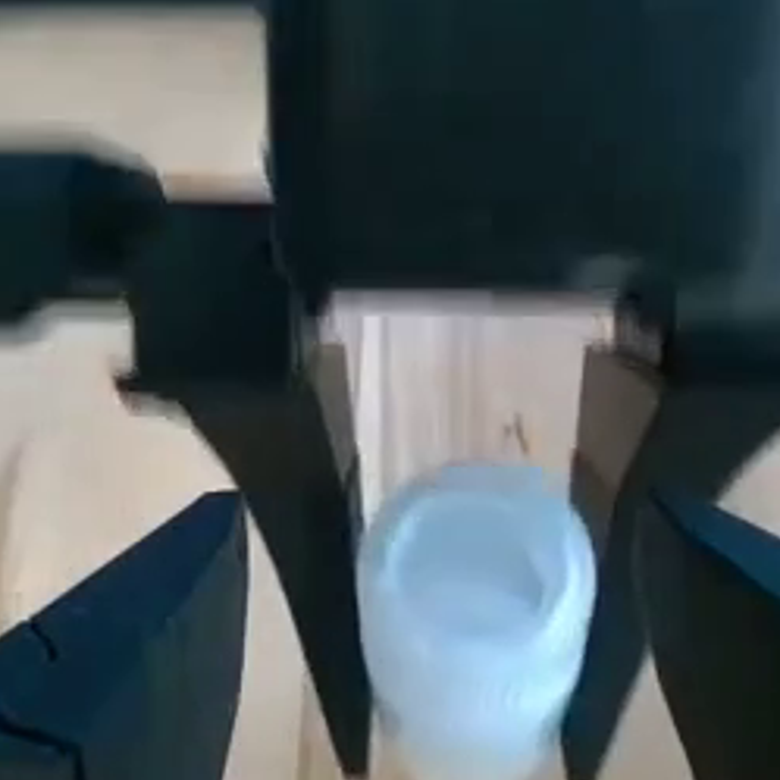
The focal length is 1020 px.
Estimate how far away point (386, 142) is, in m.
0.088
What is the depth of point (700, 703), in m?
0.090
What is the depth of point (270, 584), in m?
0.286
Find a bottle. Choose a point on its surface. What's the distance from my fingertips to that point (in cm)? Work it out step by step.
Where the fingertips would meet: pixel (459, 527), depth ≈ 10.9 cm
Bottle: pixel (474, 621), depth ≈ 13.4 cm
Forward = object depth - fingertip depth = 13.4 - 10.9 = 2.5 cm
Right of the fingertips ≈ 0.4 cm
Down from the fingertips ≈ 1.7 cm
Distance = sqrt(forward^2 + right^2 + down^2) = sqrt(2.5^2 + 0.4^2 + 1.7^2) = 3.0 cm
